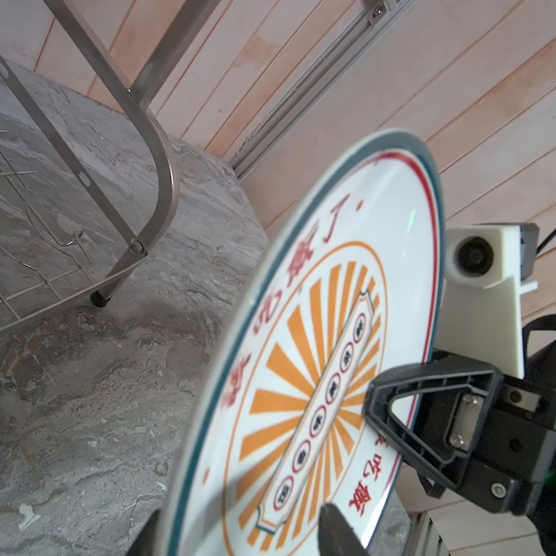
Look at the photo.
[request] In the image seen by the wrist camera, must the arm shift upward or downward to aim at the plate near 336,311?
[reply] Up
[request] How far forward must the end effector still travel before its fingertips draw even with the plate near 336,311?
[reply] 0.042 m
[request] Operator question: is the plate near 336,311 on the right of the gripper? Return a boolean.
[reply] True
